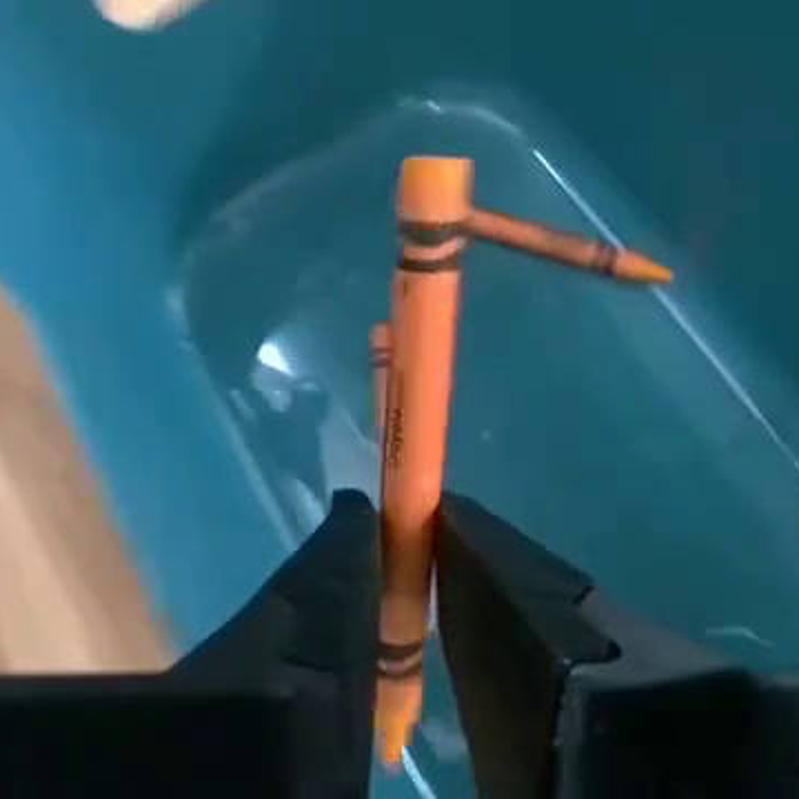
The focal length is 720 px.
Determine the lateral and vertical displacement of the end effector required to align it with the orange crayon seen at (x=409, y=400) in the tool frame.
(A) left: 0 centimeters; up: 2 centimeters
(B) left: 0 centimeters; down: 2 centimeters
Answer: A
